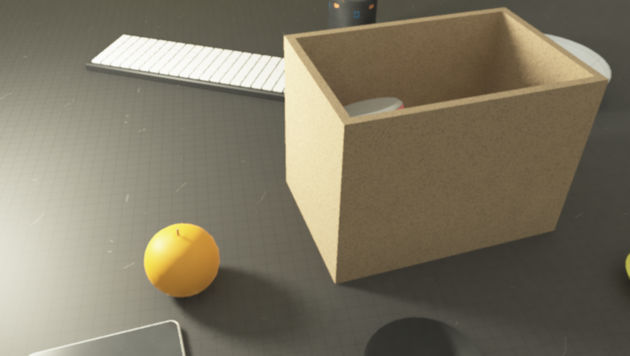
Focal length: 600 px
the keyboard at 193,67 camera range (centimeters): 106.5
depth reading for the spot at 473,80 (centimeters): 82.9
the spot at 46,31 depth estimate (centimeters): 120.7
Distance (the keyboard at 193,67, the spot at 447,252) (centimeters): 58.1
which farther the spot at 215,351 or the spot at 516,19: spot at 516,19
